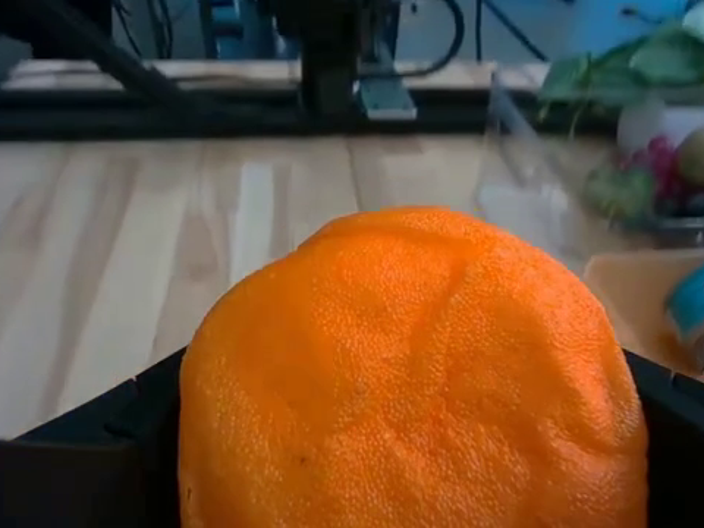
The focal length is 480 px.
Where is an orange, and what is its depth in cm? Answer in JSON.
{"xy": [412, 385], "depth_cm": 6.2}
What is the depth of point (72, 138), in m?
0.446
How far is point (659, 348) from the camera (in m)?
0.302
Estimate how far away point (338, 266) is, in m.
0.068
